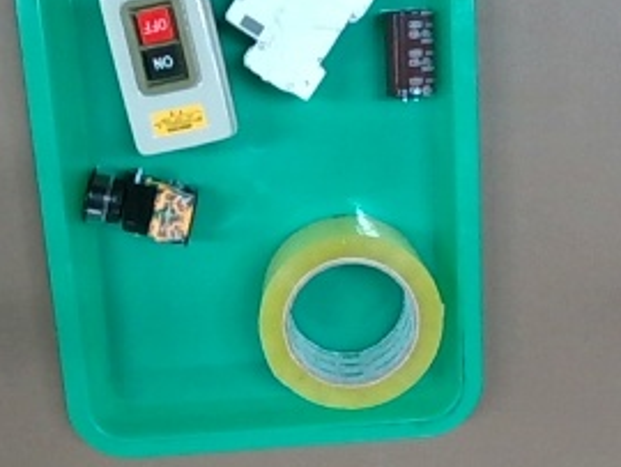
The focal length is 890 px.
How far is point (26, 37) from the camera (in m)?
0.512
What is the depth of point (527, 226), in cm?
57.6
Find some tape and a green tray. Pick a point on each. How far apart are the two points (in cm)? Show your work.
Tape: pixel (350, 311), depth ≈ 58.5 cm
Green tray: pixel (51, 219), depth ≈ 53.4 cm
Gap in the image plane ≈ 19.2 cm
Depth gap = 58.5 - 53.4 = 5.1 cm
Straight-line distance = √(gap in the image plane² + depth gap²) = √(19.2² + 5.1²) = 19.9 cm
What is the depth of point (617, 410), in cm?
60.6
